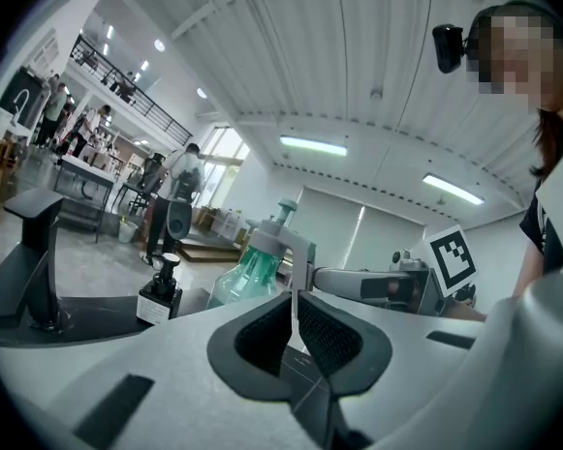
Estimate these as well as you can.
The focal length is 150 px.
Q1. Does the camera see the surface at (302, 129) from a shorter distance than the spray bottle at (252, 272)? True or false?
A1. False.

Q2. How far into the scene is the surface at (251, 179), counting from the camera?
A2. 4.41 m.

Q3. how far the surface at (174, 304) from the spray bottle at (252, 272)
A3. 0.17 m.

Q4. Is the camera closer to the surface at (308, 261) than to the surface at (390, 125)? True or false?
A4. True.

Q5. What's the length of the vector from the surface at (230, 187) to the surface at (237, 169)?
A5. 0.73 m.

